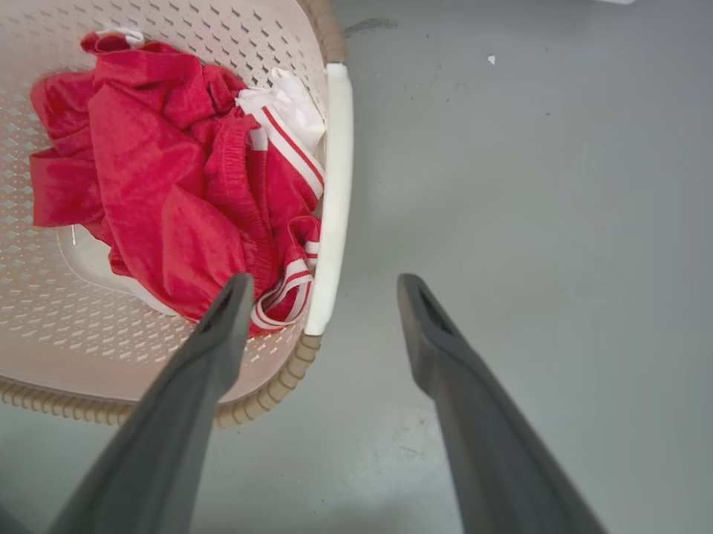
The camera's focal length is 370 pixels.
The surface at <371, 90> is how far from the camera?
~32.5 cm

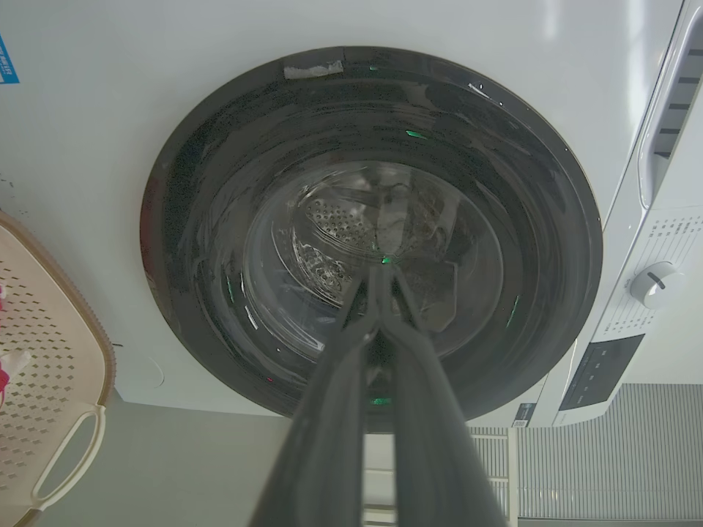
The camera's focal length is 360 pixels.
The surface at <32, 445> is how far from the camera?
~44.4 cm

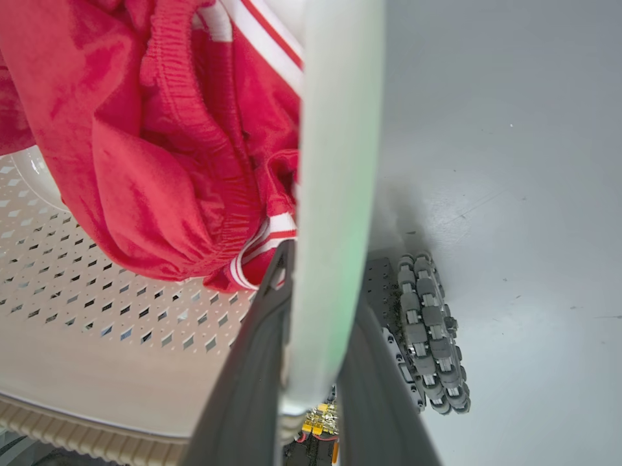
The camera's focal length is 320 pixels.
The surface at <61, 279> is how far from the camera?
~20.6 cm

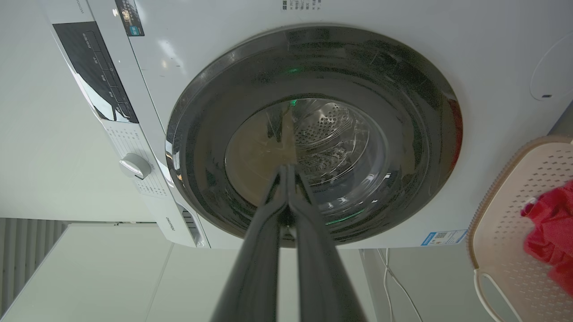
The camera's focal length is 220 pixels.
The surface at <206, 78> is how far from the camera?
~27.3 cm

